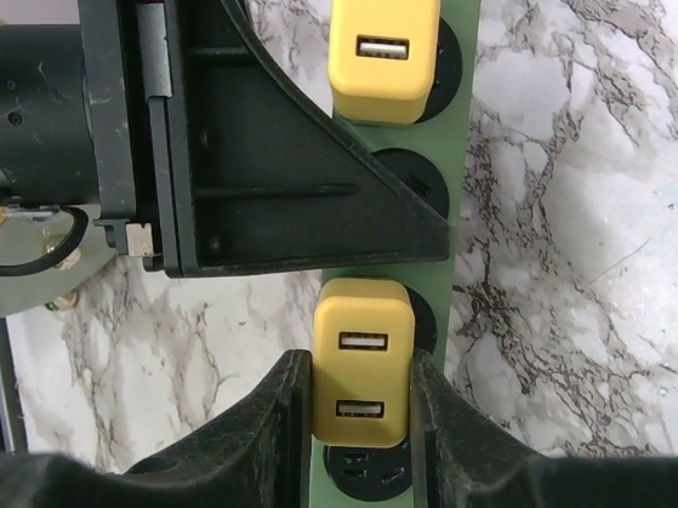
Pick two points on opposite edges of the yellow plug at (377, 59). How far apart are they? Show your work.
True span ≈ 2.6 cm
Edge pixels: (329, 56), (435, 63)
Span in the image = √((435 − 329)² + (63 − 56)²) = 106 px
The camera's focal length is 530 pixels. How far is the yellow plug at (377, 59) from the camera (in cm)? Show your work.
Depth = focal length × true span / span in the image = 530 × 2.6 / 106 = 13.0 cm
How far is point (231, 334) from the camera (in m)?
0.336
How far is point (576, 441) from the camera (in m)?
0.229
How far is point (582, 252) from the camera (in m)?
0.240
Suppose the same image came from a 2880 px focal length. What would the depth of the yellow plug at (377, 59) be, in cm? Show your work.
Depth = focal length × true span / span in the image = 2880 × 2.6 / 106 = 70.6 cm
